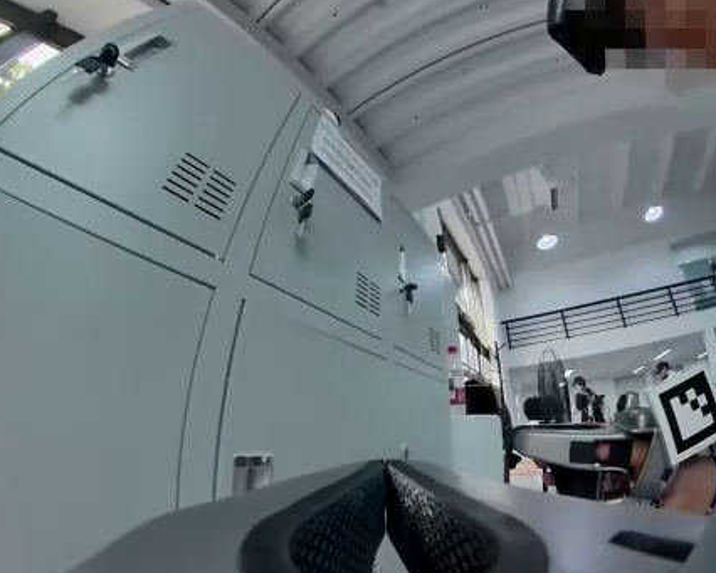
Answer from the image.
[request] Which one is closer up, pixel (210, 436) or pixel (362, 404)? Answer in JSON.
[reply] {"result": "pixel (210, 436)"}
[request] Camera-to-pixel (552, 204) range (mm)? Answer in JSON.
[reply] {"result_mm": 4249}
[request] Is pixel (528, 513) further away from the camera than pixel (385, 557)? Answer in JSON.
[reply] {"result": false}
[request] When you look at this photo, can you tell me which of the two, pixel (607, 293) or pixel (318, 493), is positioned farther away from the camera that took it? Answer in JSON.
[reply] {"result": "pixel (607, 293)"}
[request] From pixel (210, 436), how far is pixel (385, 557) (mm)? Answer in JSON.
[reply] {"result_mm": 338}
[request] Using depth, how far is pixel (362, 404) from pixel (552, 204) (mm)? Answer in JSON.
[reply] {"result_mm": 5761}
